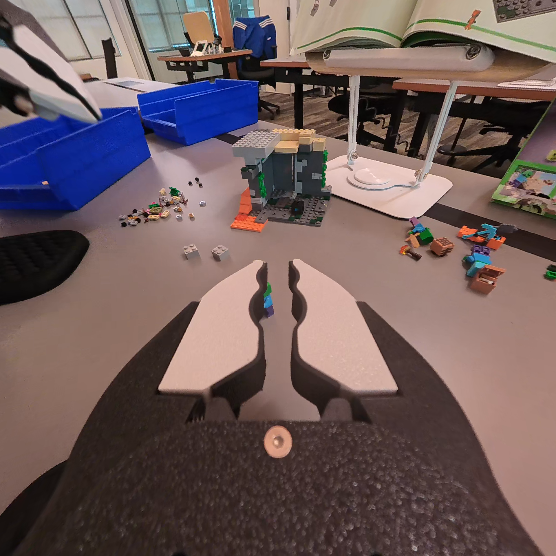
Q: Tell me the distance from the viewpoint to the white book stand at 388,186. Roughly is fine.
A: ~39 cm
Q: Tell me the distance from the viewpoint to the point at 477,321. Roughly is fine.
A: ~22 cm
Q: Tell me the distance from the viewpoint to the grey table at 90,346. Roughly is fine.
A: ~22 cm
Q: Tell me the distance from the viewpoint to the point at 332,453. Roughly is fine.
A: ~5 cm
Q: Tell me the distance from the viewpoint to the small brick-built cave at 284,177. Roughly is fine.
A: ~38 cm
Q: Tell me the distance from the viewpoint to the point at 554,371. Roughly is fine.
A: ~18 cm
